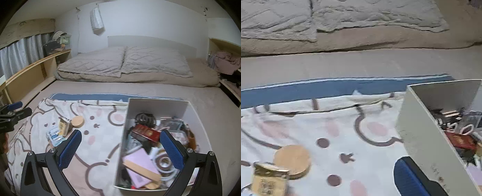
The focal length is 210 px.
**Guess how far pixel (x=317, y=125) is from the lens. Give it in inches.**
17.0 inches

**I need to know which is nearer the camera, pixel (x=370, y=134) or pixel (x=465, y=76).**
Pixel (x=370, y=134)

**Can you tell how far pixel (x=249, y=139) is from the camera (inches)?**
14.6 inches

